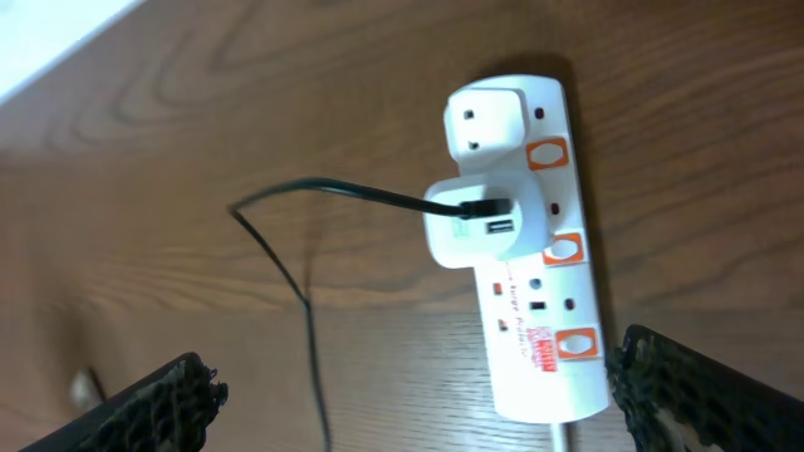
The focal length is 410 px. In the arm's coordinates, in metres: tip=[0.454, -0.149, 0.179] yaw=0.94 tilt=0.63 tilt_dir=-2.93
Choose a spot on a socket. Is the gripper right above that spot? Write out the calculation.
Socket: at (538, 296)
Going straight down, the gripper lands at: (534, 278)
Gap right in the image ≈ 0.003 m
Gap up in the image ≈ -0.010 m
Image right, in the arm's axes = (cos(yaw), sin(yaw)) = (cos(0.94), sin(0.94)) = (0.590, 0.808)
Image up, in the arm's axes = (-sin(yaw), cos(yaw)) = (-0.808, 0.590)
Move = gap right * image right + gap up * image up = 0.003 * (0.590, 0.808) + (-0.010) * (-0.808, 0.590) = (0.010, -0.003) m
Target = tip + move = (0.454, -0.149) + (0.010, -0.003) = (0.464, -0.152) m
Distance to move = sqrt(0.010^2 + (-0.003)^2) = 0.010 m
Lined up (within 0.02 m)? 0.010 < 0.02, so yes
